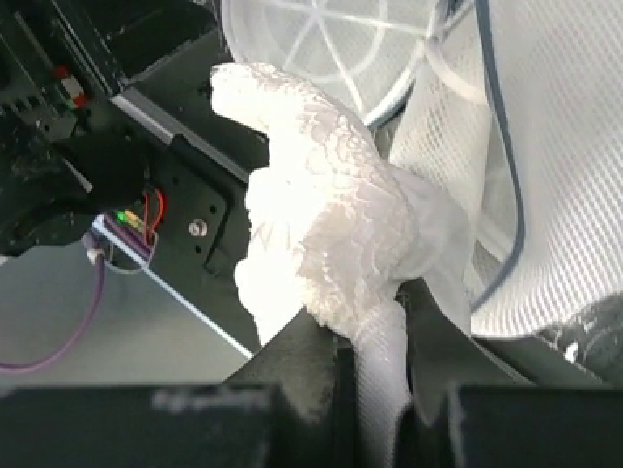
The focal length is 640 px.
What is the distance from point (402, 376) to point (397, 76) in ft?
1.039

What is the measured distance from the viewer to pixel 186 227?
51.5cm

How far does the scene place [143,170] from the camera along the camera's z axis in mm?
507

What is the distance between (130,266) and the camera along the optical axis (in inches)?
22.61

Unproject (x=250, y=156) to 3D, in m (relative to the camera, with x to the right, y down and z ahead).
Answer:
(-0.045, -0.058, 0.478)

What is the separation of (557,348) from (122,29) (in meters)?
0.310

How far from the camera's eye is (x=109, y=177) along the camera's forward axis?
0.479 meters

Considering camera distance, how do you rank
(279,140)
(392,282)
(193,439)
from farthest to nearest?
(279,140) → (392,282) → (193,439)

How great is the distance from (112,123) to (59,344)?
261 millimetres

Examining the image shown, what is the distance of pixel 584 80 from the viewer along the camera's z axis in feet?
0.923

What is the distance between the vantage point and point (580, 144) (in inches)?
11.32

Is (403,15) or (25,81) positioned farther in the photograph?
(403,15)

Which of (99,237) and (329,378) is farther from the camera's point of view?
(99,237)

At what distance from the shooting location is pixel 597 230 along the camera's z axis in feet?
0.974

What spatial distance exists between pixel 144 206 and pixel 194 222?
5.1 centimetres

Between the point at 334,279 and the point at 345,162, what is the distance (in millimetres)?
29

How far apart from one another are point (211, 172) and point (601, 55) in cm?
30.2

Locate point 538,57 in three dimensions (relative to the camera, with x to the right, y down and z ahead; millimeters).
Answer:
(106, -83, 284)

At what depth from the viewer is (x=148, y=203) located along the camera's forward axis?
527 mm

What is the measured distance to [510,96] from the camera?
0.289 meters

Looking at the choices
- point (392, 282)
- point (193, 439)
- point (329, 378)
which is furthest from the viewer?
point (392, 282)

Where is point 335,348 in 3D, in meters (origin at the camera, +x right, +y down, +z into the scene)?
(0.004, 0.017, 0.094)
